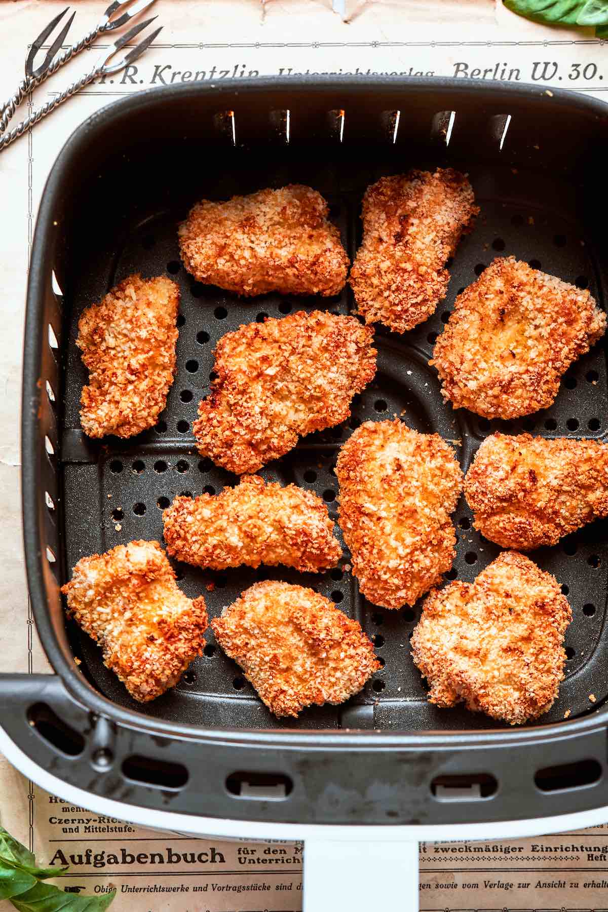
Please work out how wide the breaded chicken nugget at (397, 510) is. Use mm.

about 41 millimeters

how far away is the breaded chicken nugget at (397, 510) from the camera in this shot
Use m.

about 0.437 meters

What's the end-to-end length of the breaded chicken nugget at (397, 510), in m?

about 0.065 meters

